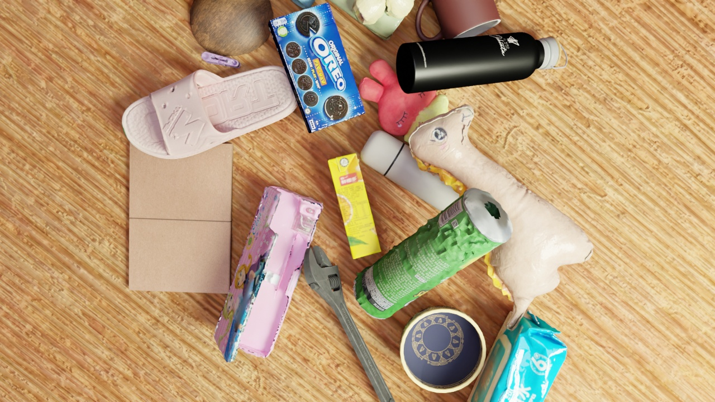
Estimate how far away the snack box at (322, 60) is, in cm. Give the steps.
Edge pixels: (297, 11), (335, 124)
Real span ≈ 15.6 cm
Apparent span = √((335 - 297)² + (124 - 11)²) = 119 px
Focal length ≈ 510 px
Depth = focal length × real span / apparent span = 510 × 15.6 / 119 = 66.9 cm
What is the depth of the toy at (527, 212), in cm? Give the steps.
Edge pixels: (453, 109), (553, 290)
Real span ≈ 25.7 cm
Apparent span = √((553 - 453)² + (290 - 109)²) = 207 px
Depth = focal length × real span / apparent span = 510 × 25.7 / 207 = 63.3 cm
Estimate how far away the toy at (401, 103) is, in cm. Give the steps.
Edge pixels: (360, 80), (418, 115)
Real span ≈ 9.0 cm
Apparent span = √((418 - 360)² + (115 - 80)²) = 68 px
Depth = focal length × real span / apparent span = 510 × 9.0 / 68 = 67.5 cm
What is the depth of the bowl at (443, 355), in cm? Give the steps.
Edge pixels: (399, 349), (486, 349)
Real span ≈ 11.8 cm
Apparent span = 486 - 399 = 87 px
Depth = focal length × real span / apparent span = 510 × 11.8 / 87 = 69.2 cm
